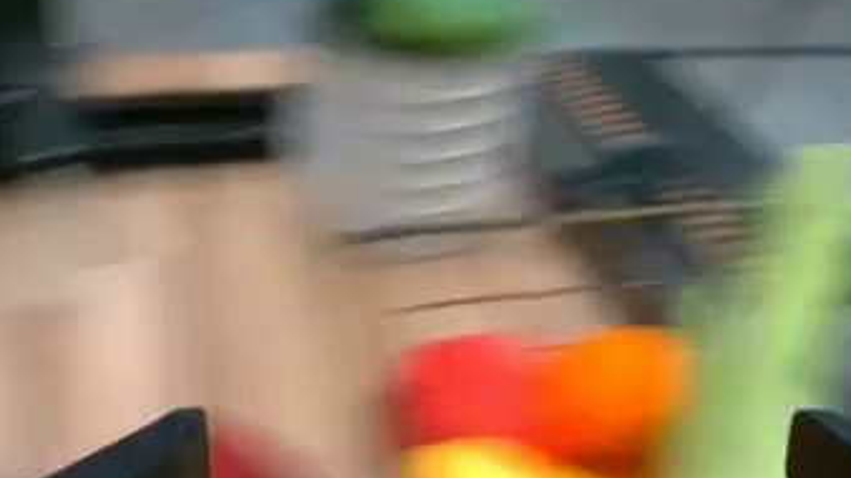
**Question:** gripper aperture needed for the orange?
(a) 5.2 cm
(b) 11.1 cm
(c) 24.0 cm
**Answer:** a

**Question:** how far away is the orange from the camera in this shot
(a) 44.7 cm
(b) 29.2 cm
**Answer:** b

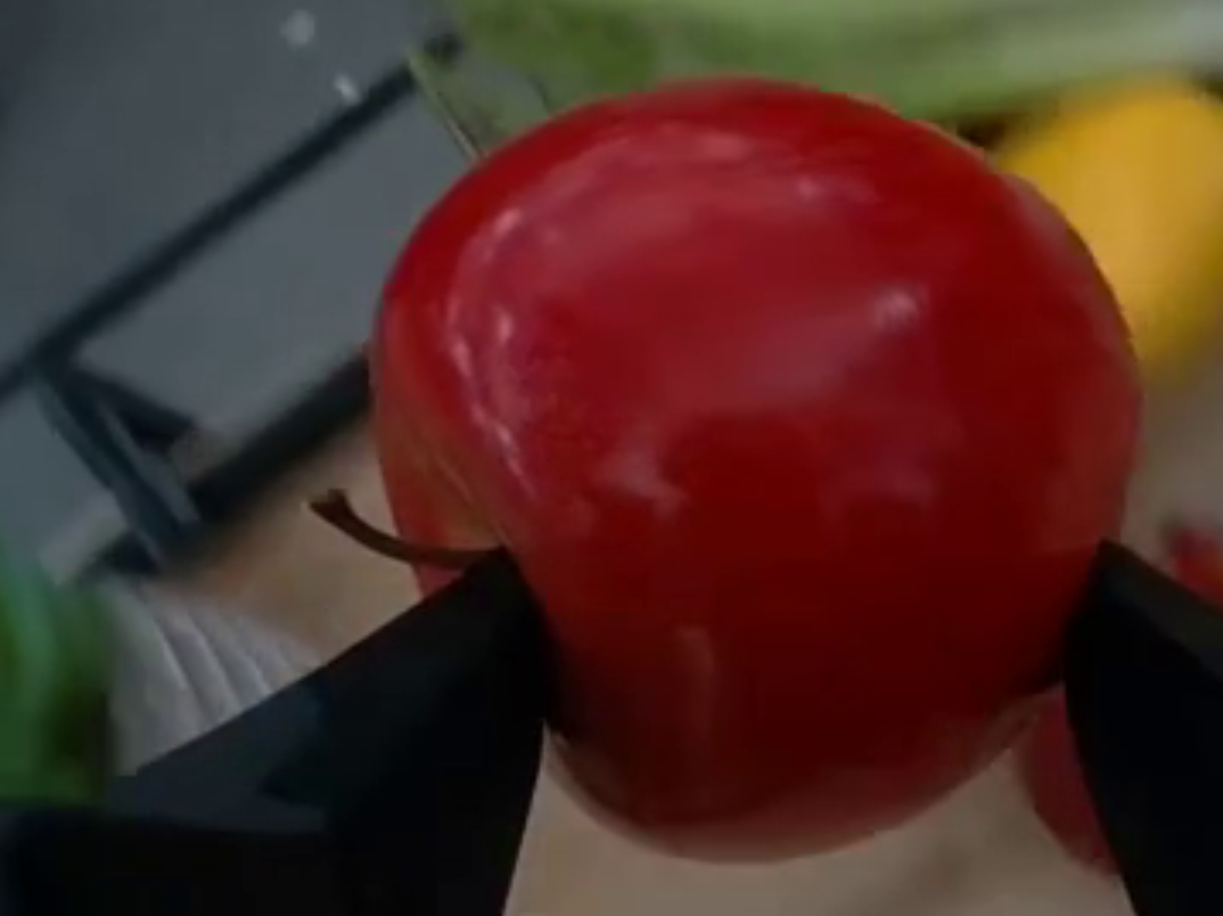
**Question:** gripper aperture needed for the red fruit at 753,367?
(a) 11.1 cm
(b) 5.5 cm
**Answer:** b

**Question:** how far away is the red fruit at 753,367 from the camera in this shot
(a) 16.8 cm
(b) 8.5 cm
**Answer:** b

